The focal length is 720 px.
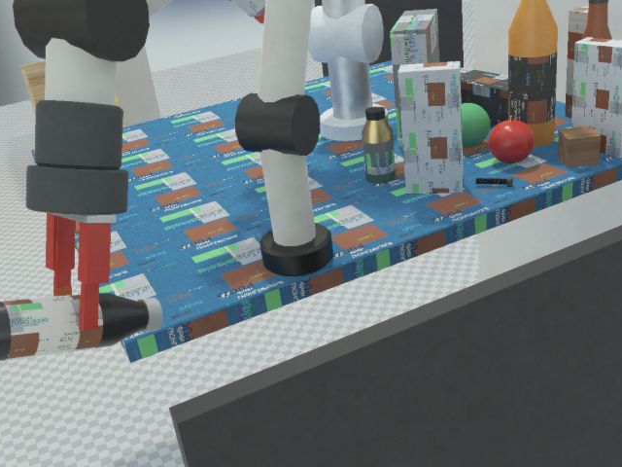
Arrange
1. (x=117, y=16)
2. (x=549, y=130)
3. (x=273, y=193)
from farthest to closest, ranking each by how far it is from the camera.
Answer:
1. (x=549, y=130)
2. (x=273, y=193)
3. (x=117, y=16)

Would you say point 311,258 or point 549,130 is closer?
point 311,258

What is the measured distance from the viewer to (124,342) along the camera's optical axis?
83.0cm

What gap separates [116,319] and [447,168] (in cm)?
60.1

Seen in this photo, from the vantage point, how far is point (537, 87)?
1152 mm

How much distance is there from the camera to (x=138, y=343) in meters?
0.837

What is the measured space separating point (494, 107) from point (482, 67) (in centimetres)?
68.7

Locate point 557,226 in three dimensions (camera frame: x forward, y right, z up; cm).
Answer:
(184.7, 63.3, 1.9)

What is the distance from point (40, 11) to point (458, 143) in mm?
638

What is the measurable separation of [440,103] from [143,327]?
565 millimetres

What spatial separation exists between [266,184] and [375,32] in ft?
1.705

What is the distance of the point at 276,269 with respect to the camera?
0.915 metres

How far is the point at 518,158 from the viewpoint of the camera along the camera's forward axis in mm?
1122

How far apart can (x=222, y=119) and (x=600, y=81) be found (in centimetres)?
77.6

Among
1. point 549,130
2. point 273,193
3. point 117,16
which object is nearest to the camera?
point 117,16

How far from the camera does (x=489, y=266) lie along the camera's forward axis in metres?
2.183

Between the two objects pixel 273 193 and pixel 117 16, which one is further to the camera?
pixel 273 193

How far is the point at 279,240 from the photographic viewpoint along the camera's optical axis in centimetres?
91.8

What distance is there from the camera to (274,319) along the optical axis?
88.46 inches

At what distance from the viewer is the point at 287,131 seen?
82.5 cm

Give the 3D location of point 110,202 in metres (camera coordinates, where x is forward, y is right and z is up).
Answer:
(0.580, -0.160, 0.024)

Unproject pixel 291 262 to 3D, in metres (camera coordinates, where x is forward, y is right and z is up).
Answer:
(0.901, -0.025, -0.036)
